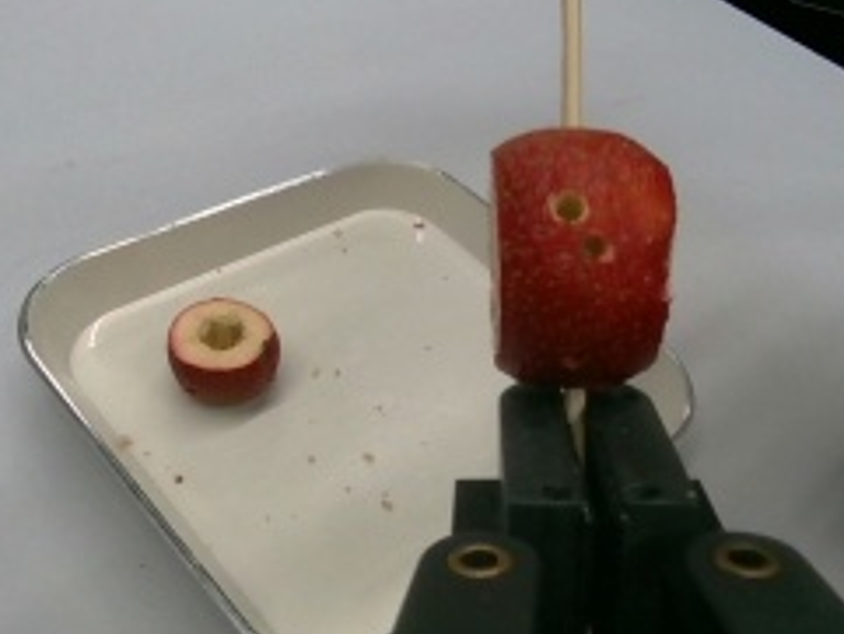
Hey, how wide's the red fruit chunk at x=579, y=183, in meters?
0.020 meters.
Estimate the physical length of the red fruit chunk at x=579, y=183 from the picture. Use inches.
1.2 inches.
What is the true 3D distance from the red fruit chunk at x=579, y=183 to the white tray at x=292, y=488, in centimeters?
13.7 centimeters.
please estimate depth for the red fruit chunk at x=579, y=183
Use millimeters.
87 millimeters.
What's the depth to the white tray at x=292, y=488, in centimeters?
19.9 centimeters.
